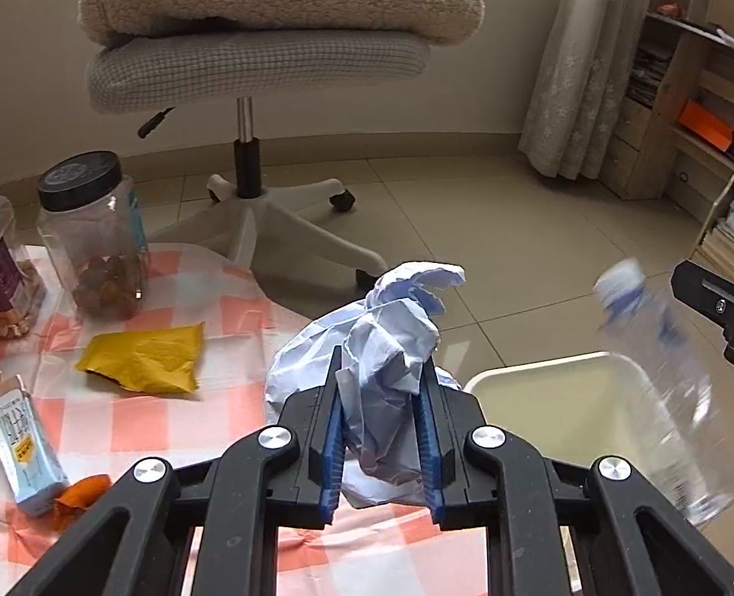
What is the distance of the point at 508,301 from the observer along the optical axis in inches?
33.81

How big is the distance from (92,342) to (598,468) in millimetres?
436

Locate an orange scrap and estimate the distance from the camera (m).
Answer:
(80,492), 0.231 m

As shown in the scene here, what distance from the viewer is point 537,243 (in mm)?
1029

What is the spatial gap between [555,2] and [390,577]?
5.344 ft

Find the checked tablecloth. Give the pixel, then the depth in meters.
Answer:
(177,418), 0.319 meters

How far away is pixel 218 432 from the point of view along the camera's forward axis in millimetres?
316

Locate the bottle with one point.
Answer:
(664, 392)

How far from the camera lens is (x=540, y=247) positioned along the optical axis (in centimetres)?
101.9

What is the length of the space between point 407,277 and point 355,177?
1.15 metres

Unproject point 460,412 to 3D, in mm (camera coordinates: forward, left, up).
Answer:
(91, -21, -27)

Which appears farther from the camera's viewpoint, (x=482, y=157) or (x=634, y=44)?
(x=482, y=157)

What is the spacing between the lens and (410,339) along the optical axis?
0.11 m

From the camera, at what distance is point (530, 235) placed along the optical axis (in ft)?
3.46

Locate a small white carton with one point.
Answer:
(23, 445)

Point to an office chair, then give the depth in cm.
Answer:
[257, 51], 37.5 cm

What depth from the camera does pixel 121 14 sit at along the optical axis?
31.0cm

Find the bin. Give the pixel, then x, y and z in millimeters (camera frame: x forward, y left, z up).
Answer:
(557, 405), at (416, -211, -125)

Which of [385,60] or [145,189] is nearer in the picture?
[385,60]

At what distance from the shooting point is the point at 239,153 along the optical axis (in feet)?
2.33

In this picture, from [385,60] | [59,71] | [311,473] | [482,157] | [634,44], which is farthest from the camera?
[482,157]

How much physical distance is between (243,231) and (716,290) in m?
0.73

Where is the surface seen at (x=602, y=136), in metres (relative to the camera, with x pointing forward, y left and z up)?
(1.168, -0.811, 0.540)
